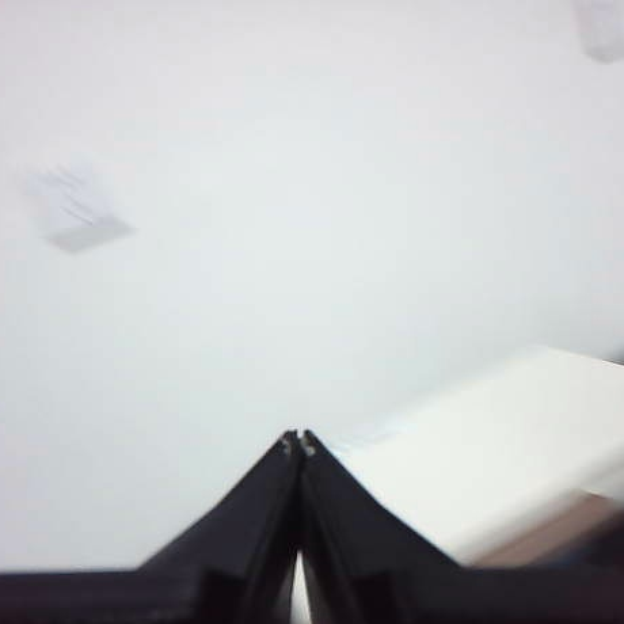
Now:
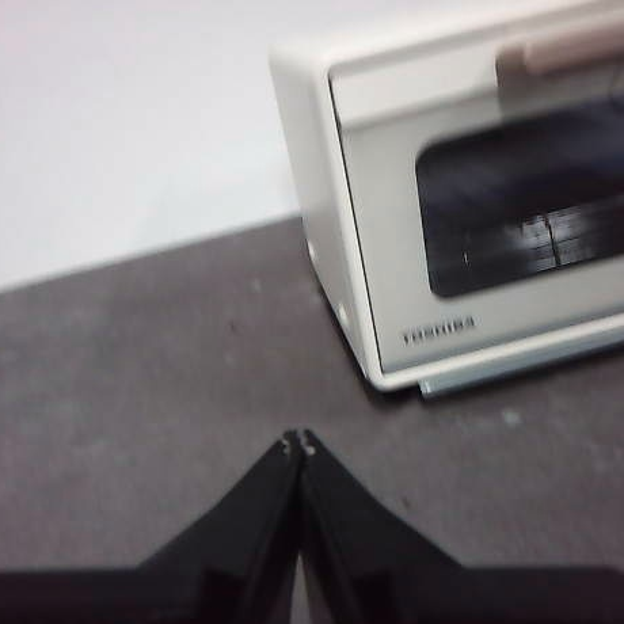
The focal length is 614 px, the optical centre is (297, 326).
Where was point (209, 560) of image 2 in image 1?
on the gripper
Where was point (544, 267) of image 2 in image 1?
out of view
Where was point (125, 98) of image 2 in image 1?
[98, 485]
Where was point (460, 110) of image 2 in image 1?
hidden
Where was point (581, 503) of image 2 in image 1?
out of view
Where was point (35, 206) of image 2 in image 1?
hidden
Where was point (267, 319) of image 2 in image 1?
out of view
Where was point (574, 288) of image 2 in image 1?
out of view
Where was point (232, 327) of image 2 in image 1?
out of view
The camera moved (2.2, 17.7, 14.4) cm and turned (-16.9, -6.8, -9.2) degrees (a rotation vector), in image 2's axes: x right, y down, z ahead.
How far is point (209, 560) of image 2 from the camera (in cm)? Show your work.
Same point in image 1: it moves with the camera, so can't triangulate
Depth ≈ 8.0 cm
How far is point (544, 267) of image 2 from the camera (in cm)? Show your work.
Same point in image 1: out of view, so can't triangulate
Depth ≈ 32.9 cm
